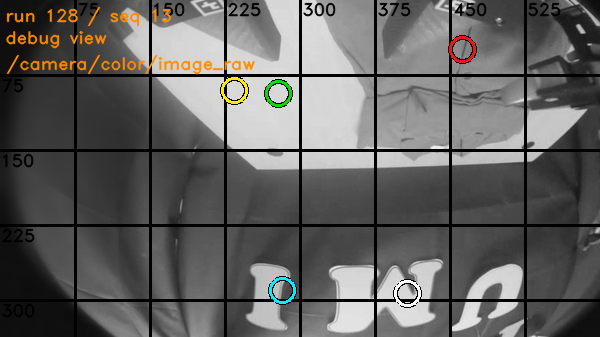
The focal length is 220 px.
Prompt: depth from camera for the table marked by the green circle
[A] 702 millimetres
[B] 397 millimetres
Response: B

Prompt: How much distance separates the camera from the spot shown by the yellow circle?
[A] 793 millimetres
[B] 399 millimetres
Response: B

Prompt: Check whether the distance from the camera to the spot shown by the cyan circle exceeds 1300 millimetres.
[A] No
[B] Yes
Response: A

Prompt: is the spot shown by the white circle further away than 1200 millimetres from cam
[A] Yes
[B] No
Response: B

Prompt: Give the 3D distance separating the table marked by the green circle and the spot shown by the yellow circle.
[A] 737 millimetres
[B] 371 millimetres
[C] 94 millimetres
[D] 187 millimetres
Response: C

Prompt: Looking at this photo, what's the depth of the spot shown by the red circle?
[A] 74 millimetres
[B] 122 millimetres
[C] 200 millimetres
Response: C

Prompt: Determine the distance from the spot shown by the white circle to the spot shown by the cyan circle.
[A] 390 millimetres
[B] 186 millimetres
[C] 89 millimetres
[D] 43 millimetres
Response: A

